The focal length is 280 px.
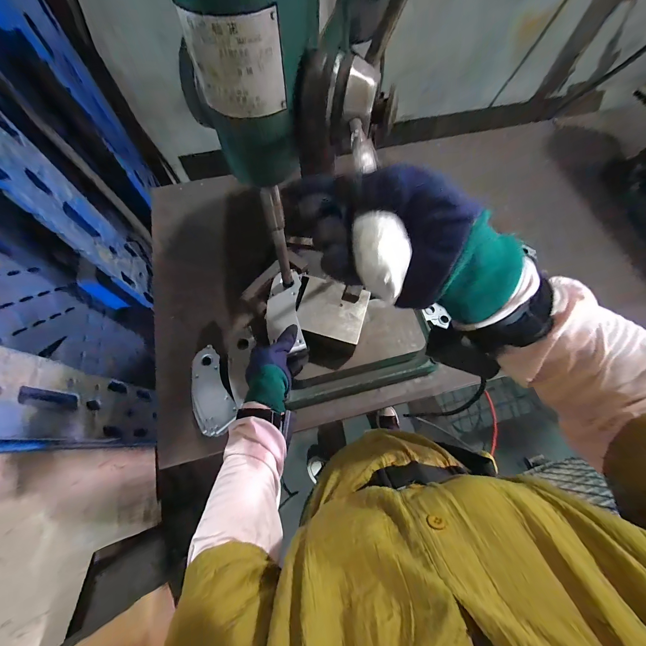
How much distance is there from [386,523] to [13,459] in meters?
0.826

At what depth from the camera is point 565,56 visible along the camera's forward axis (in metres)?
1.131

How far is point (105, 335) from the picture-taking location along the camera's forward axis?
873 mm

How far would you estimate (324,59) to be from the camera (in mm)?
238

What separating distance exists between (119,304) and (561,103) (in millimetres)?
2026

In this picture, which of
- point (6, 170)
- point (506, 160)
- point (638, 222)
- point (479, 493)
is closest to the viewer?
point (479, 493)

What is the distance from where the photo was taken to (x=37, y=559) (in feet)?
2.009

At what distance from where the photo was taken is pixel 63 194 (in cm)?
62.6

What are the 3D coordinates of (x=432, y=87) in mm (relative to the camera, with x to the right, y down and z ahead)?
(430, -929, 1100)

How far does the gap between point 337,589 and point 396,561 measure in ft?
0.152

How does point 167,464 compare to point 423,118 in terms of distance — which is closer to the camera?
point 167,464

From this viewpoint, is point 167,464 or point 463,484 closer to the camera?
point 463,484

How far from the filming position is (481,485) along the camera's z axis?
0.752 ft

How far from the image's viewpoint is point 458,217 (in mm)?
178

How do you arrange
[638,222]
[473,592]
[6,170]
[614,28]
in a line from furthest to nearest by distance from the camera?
[614,28]
[638,222]
[6,170]
[473,592]

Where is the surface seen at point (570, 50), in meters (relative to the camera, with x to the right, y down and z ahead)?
(0.987, -1.088, 1.111)

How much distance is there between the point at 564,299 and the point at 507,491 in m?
0.155

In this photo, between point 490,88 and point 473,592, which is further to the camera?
point 490,88

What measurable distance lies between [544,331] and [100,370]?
1.054 metres

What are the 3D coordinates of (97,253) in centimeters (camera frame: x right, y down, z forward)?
(-57.5, -17.8, 71.0)

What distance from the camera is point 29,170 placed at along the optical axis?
0.551 m

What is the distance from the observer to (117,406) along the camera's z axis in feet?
2.328

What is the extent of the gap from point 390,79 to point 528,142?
559 millimetres
